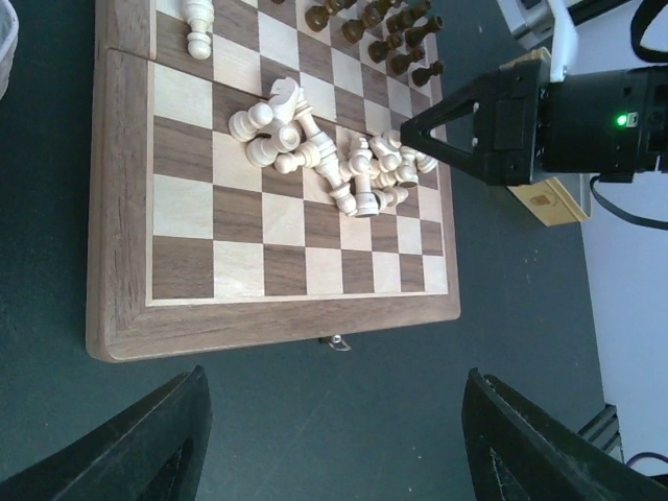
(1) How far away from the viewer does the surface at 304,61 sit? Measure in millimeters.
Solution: 271 mm.
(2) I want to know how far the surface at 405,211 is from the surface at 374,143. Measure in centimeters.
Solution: 6 cm.
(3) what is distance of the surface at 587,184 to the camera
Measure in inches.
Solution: 23 in.
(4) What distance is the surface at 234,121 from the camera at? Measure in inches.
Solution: 9 in.
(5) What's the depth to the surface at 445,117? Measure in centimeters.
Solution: 28 cm.
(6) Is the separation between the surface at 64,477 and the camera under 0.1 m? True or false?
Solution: True.
